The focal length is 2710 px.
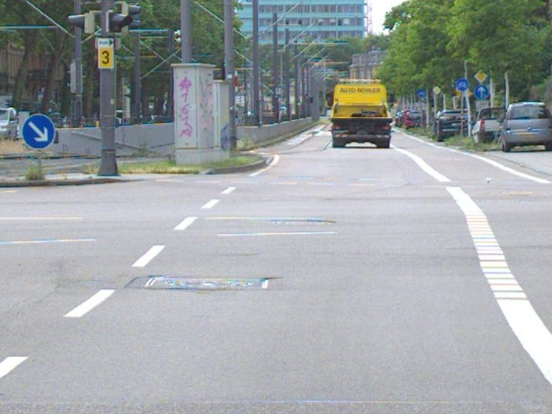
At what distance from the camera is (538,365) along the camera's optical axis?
15.8 meters

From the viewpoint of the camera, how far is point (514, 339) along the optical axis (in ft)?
58.4

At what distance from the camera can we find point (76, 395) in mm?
13828

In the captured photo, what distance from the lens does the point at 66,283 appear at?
22.2m

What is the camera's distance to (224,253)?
26549 mm

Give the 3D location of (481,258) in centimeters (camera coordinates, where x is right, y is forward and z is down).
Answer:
(196, 2577, 49)

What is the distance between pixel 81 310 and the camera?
19490 millimetres

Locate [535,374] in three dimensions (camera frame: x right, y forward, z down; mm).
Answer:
(1451, 15098, 926)

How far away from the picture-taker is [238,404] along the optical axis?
13412mm

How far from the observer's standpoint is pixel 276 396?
13.8m

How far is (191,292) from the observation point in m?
21.7
